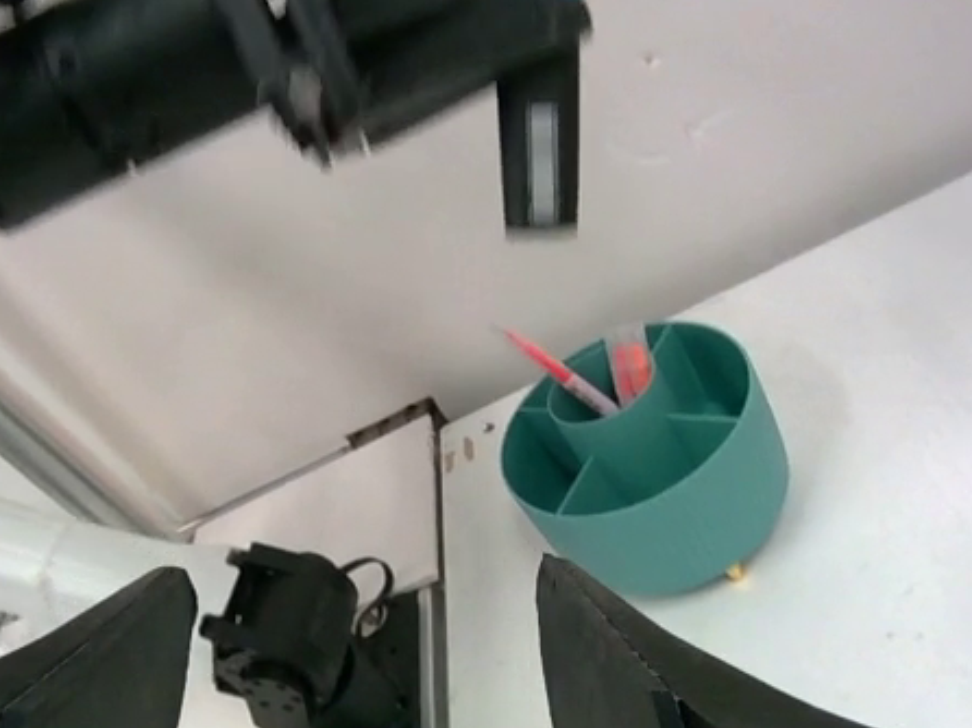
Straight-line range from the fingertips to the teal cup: 318mm.
